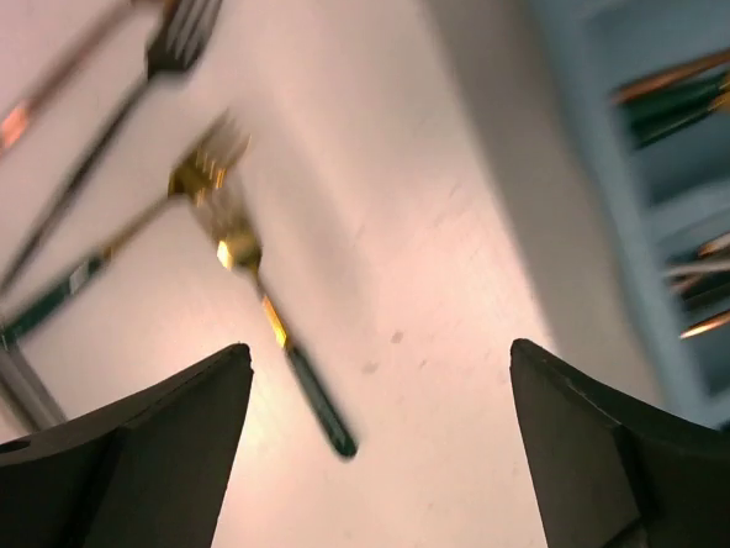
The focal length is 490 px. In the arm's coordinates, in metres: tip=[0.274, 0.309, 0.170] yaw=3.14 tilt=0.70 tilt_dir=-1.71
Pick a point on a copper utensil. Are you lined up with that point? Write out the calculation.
Copper utensil: pixel (22, 114)
Going straight down, the gripper lands at: (361, 279)
Gap right in the image ≈ -0.178 m
Gap up in the image ≈ 0.096 m
Image right, in the arm's axes = (cos(yaw), sin(yaw)) = (cos(3.14), sin(3.14)) = (-1.000, 0.002)
Image up, in the arm's axes = (-sin(yaw), cos(yaw)) = (-0.002, -1.000)
Move = gap right · image right + gap up · image up = -0.178 · (-1.000, 0.002) + 0.096 · (-0.002, -1.000) = (0.178, -0.096) m
Target = tip + move = (0.274, 0.309) + (0.178, -0.096) = (0.452, 0.213) m
Length of the move = √(0.178² + (-0.096)²) = 0.202 m
Lined up (within 0.02 m)? 0.202 ≥ 0.02, so no
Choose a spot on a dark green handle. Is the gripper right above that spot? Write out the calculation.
Dark green handle: pixel (327, 415)
Going straight down, the gripper lands at: (361, 279)
Gap right in the image ≈ -0.024 m
Gap up in the image ≈ -0.085 m
Image right, in the arm's axes = (cos(yaw), sin(yaw)) = (cos(3.14), sin(3.14)) = (-1.000, 0.002)
Image up, in the arm's axes = (-sin(yaw), cos(yaw)) = (-0.002, -1.000)
Move = gap right · image right + gap up · image up = -0.024 · (-1.000, 0.002) + (-0.085) · (-0.002, -1.000) = (0.024, 0.085) m
Target = tip + move = (0.274, 0.309) + (0.024, 0.085) = (0.298, 0.394) m
Length of the move = √(0.024² + 0.085²) = 0.088 m
Lined up (within 0.02 m)? 0.088 ≥ 0.02, so no
